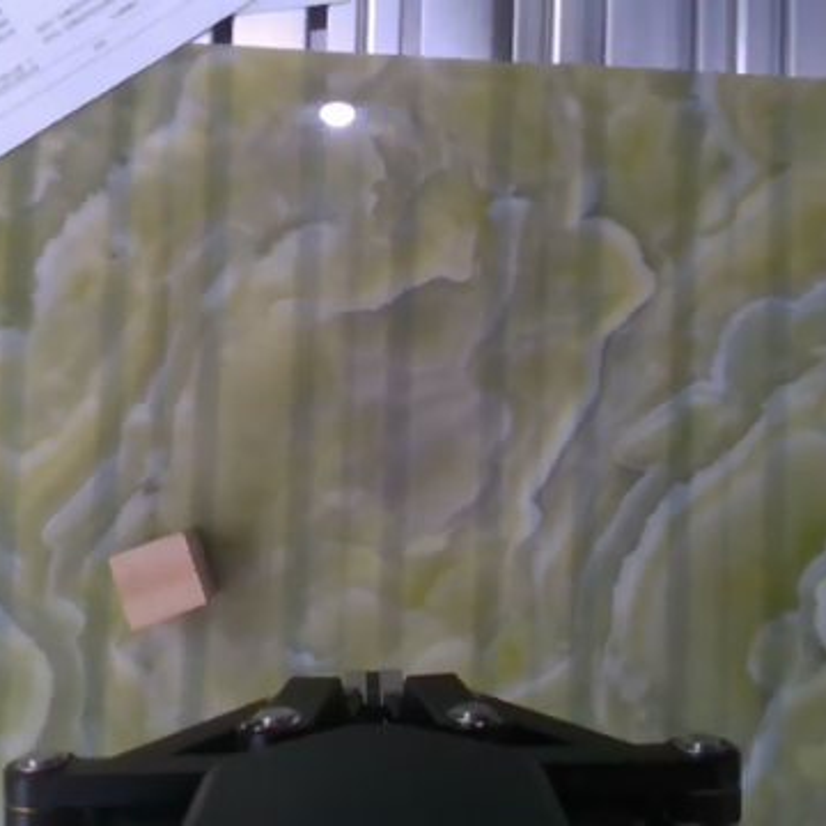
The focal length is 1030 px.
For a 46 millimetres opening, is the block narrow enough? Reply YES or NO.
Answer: YES
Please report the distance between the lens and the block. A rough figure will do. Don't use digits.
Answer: Three hundred ninety-nine millimetres
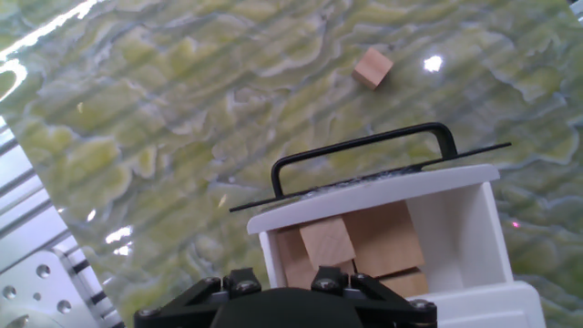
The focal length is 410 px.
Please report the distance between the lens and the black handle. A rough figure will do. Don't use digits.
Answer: Three hundred twenty-five millimetres
